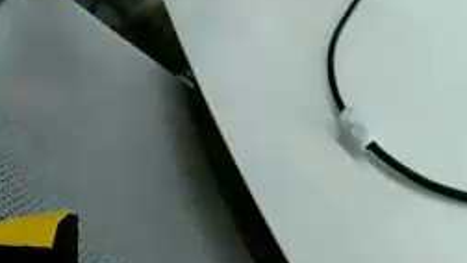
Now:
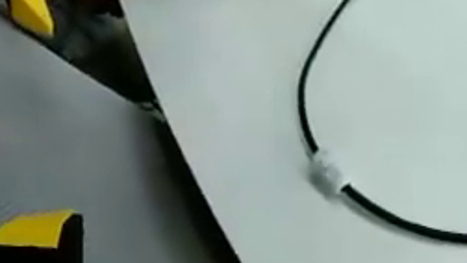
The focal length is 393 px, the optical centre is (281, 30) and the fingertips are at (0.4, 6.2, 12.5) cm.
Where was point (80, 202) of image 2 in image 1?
[107, 173]
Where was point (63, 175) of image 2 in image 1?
[94, 140]
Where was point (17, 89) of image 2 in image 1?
[48, 49]
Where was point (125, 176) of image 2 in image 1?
[155, 146]
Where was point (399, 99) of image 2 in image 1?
[425, 65]
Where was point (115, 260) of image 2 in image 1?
[144, 231]
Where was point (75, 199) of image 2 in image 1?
[103, 167]
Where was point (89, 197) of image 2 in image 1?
[119, 166]
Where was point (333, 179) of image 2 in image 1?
[358, 136]
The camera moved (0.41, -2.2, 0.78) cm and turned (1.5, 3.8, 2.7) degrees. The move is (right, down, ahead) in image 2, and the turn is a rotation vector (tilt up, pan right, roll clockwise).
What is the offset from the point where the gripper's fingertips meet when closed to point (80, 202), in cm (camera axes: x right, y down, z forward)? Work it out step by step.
In image 1: (107, 173)
Lens distortion: too large to triangulate
Depth by eye ~ 23.3 cm
Right of the camera ~ -14.3 cm
Down from the camera ~ 12.2 cm
Offset = (right, down, depth) - fingertips = (-14.3, 12.2, 23.3) - (0.4, 6.2, 12.5) = (-14.7, 6.0, 10.8) cm
Is that point where the fingertips would close? no
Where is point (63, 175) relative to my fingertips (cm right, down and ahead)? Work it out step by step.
In image 1: (94, 140)
Lens distortion: too large to triangulate
Depth by eye ~ 24.3 cm
Right of the camera ~ -16.0 cm
Down from the camera ~ 10.6 cm
Offset = (right, down, depth) - fingertips = (-16.0, 10.6, 24.3) - (0.4, 6.2, 12.5) = (-16.4, 4.4, 11.8) cm
Is that point where the fingertips would close? no
